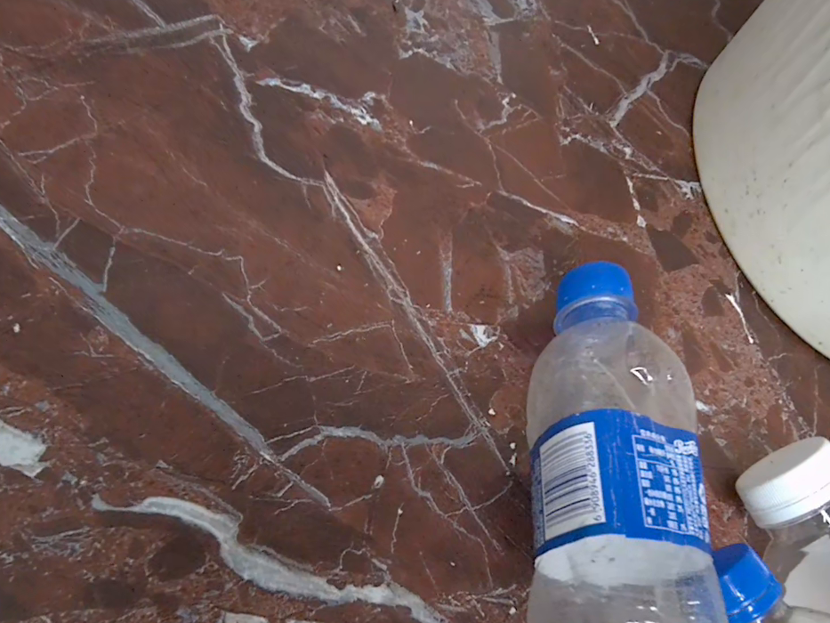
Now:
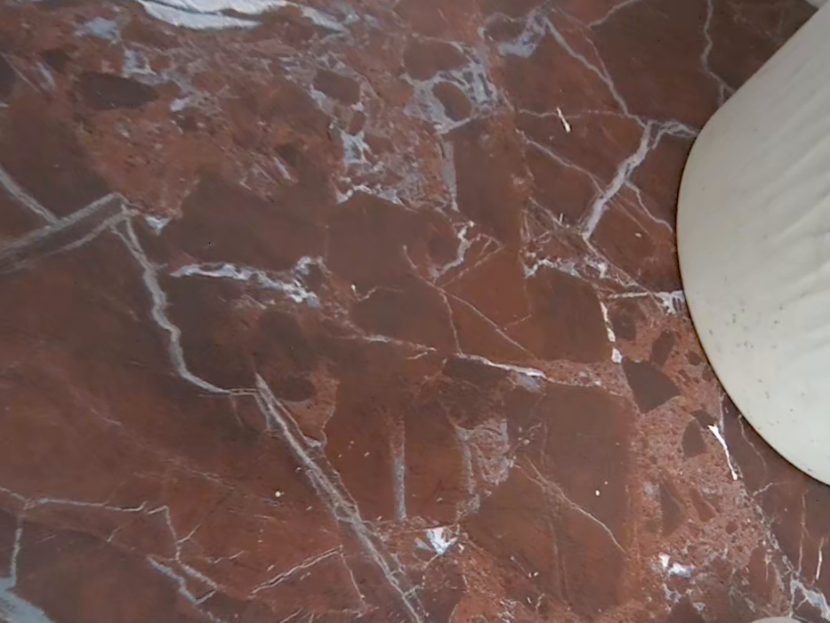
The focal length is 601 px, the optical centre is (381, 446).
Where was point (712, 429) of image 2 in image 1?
[728, 297]
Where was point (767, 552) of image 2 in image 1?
[783, 410]
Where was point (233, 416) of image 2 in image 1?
[303, 199]
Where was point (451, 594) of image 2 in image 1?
[491, 382]
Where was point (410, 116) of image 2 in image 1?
[463, 7]
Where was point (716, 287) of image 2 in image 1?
[730, 168]
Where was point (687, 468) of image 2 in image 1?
[707, 324]
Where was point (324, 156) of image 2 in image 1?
[389, 22]
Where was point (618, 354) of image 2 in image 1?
[642, 220]
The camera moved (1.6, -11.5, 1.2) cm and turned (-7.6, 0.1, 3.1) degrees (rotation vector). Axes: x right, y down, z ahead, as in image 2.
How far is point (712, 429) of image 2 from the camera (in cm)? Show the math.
Same point in image 1: (728, 297)
Lens distortion: small, but non-square pixels can throw off triangulation
Depth by eye ≈ 28.9 cm
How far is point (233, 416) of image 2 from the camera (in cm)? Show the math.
Same point in image 1: (303, 199)
Lens distortion: small, but non-square pixels can throw off triangulation
Depth by eye ≈ 22.1 cm
